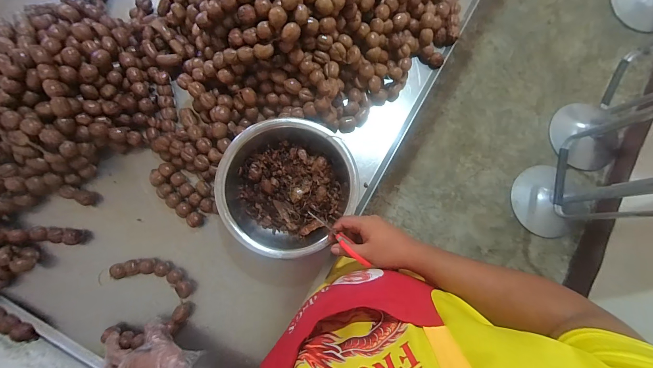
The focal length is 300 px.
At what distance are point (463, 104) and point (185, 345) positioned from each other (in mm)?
1635

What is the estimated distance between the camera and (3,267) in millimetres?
589

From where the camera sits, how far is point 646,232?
1397 mm

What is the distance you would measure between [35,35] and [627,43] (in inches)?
100.10

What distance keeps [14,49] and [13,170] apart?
24.2 centimetres

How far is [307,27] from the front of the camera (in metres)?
0.598

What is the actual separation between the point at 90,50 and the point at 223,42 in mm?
284

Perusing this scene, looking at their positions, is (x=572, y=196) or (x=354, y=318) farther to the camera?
(x=572, y=196)

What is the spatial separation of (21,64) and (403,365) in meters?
0.825

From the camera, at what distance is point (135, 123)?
67.8cm

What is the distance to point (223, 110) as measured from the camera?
65.8cm

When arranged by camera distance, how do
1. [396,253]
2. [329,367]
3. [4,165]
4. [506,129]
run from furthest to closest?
1. [506,129]
2. [4,165]
3. [396,253]
4. [329,367]

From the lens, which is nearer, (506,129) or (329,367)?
(329,367)

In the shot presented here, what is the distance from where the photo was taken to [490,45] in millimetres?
1634

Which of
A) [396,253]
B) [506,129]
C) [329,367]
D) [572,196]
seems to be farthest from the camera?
[506,129]

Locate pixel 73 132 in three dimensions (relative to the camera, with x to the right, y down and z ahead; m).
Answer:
(-0.524, -0.107, 0.615)

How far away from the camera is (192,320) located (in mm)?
639

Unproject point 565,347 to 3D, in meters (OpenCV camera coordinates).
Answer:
(0.214, 0.146, 0.266)

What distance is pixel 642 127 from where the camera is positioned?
1.514 meters

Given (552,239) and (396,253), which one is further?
(552,239)

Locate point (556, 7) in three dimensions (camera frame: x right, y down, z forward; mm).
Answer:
(1333, -1023, 1722)

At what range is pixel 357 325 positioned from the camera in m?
0.370

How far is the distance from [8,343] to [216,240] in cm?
40.5
